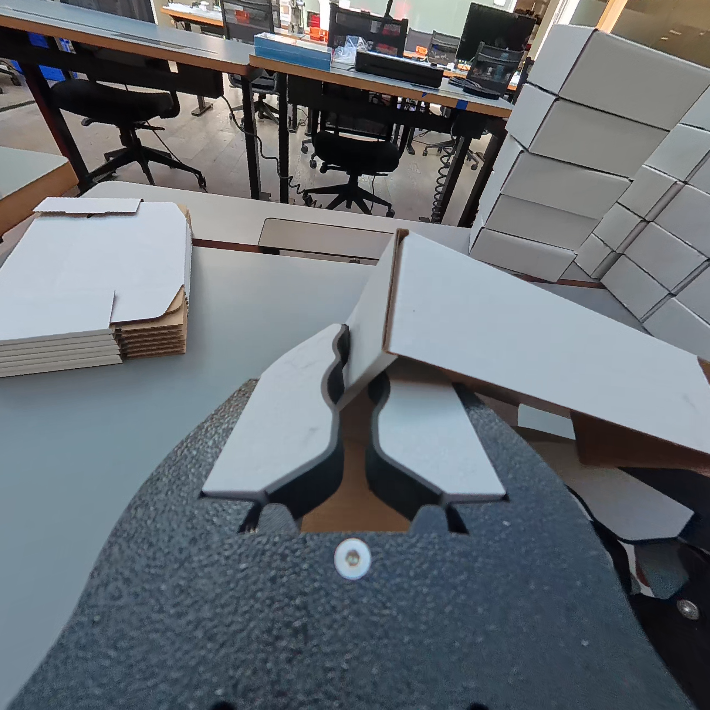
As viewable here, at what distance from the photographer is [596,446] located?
0.15 m

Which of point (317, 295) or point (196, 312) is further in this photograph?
point (317, 295)

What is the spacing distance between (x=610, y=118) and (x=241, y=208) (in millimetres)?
522

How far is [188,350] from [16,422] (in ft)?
0.42

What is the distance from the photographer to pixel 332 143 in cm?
172.2

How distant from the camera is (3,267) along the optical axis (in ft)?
0.91

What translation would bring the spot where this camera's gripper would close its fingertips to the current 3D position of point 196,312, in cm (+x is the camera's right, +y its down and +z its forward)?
(-17.5, -3.6, 18.8)

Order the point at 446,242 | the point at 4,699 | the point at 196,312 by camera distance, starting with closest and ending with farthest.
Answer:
the point at 4,699 → the point at 196,312 → the point at 446,242

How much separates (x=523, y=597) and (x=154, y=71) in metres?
2.00

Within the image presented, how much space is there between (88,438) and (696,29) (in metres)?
9.24

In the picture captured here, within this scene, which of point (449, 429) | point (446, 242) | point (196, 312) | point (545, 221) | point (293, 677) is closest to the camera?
point (293, 677)

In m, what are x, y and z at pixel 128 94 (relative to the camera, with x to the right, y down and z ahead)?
(-1.269, -1.461, 1.671)

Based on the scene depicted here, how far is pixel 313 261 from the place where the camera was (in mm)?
436

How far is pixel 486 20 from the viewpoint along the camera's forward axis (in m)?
3.07

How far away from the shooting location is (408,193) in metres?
2.71

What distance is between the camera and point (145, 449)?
227 mm

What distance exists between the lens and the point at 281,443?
0.240 feet

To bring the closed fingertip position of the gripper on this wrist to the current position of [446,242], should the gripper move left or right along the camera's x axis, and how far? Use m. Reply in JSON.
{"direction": "right", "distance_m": 0.169}

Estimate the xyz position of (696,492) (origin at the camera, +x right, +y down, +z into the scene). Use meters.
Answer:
(0.136, 0.054, 0.118)

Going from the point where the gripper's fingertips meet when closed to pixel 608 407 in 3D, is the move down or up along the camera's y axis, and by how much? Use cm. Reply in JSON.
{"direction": "down", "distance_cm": 2.9}

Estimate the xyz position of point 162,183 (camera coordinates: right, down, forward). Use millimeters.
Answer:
(-1337, -1188, 2070)

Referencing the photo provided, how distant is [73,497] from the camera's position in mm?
199

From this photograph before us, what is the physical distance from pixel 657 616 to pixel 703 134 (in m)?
0.60

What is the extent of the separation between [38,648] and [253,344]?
23.5cm

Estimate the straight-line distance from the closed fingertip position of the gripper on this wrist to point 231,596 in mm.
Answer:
110

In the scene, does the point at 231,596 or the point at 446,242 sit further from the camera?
the point at 446,242
